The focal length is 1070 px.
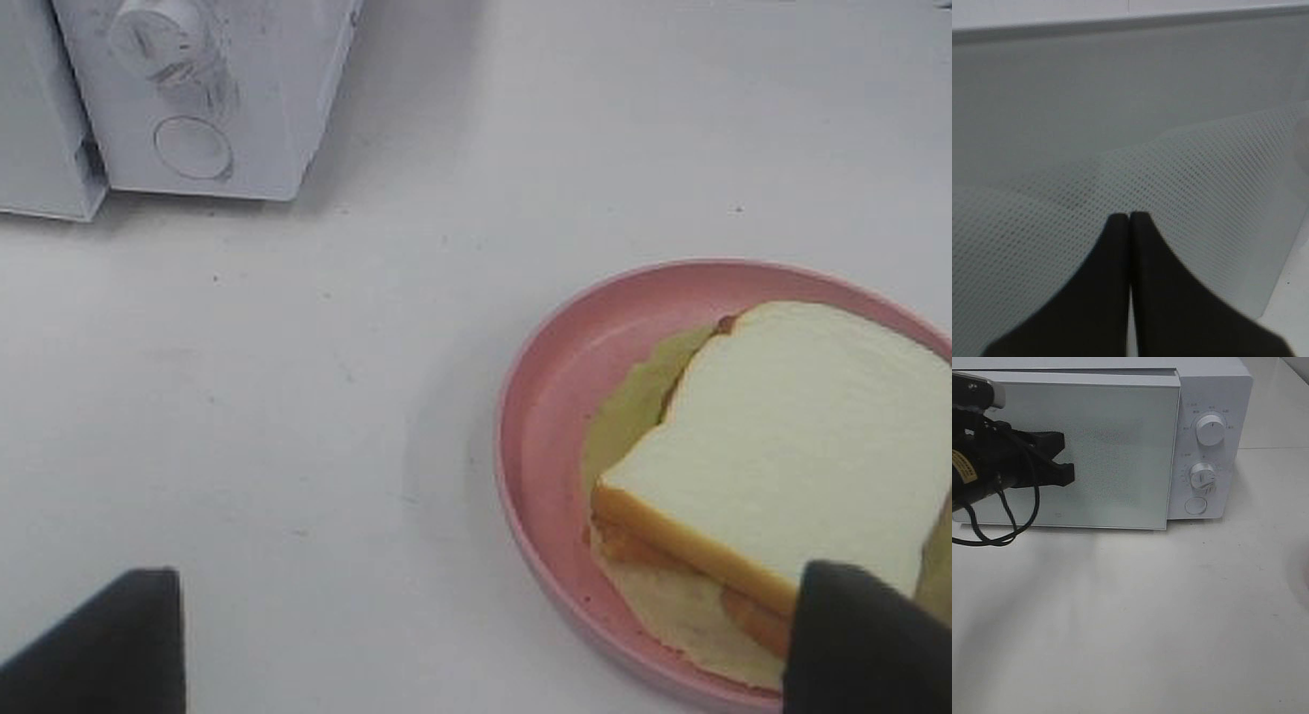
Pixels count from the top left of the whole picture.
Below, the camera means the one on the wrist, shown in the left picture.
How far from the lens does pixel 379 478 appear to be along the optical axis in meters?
0.436

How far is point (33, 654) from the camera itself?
0.311ft

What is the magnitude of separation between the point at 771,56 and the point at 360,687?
18.01 inches

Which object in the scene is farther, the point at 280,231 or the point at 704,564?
the point at 280,231

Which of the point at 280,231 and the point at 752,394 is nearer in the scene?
the point at 752,394

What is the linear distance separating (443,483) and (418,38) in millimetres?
332

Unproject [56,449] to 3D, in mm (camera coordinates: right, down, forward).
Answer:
(-173, 39, 446)

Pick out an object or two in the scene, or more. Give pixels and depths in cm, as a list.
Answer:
- sandwich [788, 457]: 38.2 cm

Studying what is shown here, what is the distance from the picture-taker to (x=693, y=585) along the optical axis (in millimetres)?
379

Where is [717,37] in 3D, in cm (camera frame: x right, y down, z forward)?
(14.9, -19.7, 66.0)

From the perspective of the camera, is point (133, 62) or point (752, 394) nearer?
point (752, 394)

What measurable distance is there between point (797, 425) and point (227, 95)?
11.22 inches

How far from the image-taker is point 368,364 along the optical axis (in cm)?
47.7

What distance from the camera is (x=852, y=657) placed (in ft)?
0.337

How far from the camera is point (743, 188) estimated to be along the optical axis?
56.1 centimetres

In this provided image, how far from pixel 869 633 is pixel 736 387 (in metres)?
0.310

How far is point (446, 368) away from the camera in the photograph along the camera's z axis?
1.561ft

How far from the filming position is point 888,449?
385 millimetres
